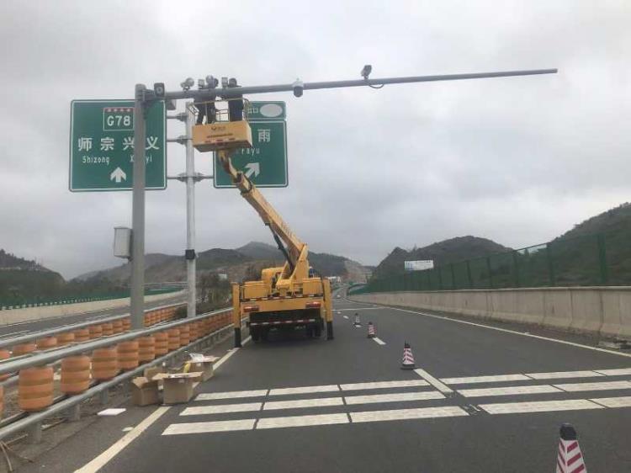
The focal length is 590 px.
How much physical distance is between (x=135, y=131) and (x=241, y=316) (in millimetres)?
6514

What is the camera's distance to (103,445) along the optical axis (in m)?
6.39

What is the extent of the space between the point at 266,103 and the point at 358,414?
1277 centimetres

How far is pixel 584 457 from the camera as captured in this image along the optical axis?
211 inches

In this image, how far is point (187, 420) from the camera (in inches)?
296

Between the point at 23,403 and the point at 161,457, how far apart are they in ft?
5.67

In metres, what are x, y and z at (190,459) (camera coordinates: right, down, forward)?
(-1.23, 2.20, 5.82)

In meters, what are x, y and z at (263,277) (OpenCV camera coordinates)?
(-1.67, 1.31, 18.98)

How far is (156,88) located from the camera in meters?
12.7

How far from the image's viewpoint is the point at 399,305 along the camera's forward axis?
4603cm

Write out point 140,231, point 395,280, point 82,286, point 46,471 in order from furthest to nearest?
point 82,286
point 395,280
point 140,231
point 46,471

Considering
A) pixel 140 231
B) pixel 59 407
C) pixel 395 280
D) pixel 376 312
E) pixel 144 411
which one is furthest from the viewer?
pixel 395 280

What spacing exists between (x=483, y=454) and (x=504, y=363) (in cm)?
580

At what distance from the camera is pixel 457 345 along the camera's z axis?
47.2 ft

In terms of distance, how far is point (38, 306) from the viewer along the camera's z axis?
1871 inches

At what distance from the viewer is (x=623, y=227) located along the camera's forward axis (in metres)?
15.6

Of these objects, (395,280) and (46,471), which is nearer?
(46,471)

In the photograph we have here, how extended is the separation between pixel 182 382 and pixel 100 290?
68798 millimetres

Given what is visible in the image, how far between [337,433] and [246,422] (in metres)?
1.33

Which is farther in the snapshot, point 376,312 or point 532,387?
point 376,312

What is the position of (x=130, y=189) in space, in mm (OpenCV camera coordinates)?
(-4485, -1134, 14312)

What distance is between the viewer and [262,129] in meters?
18.2

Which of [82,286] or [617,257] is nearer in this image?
[617,257]
